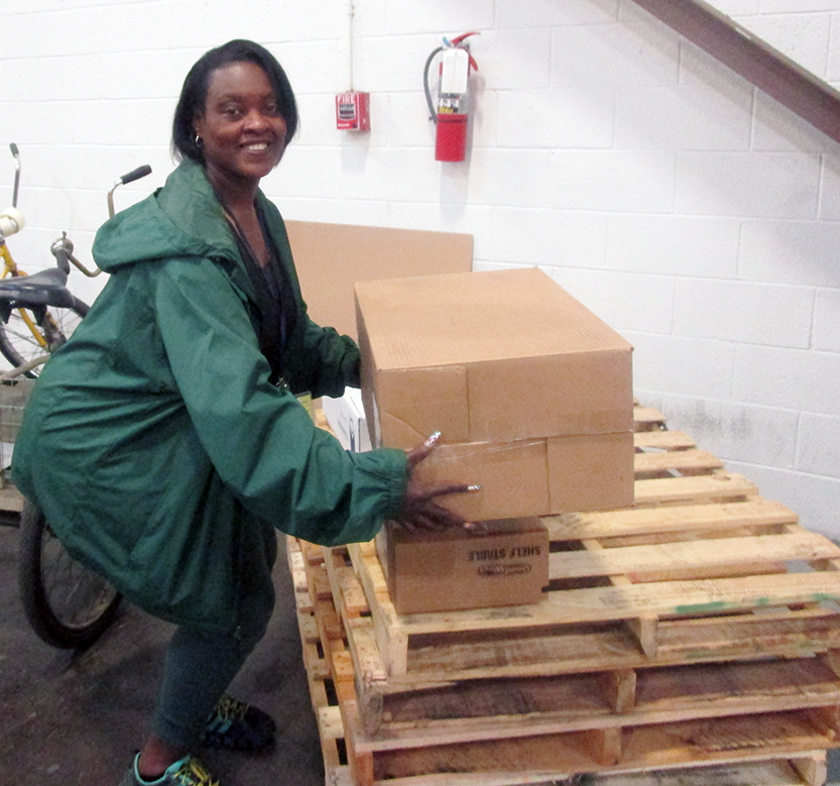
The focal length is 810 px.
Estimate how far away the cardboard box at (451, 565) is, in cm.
137.1
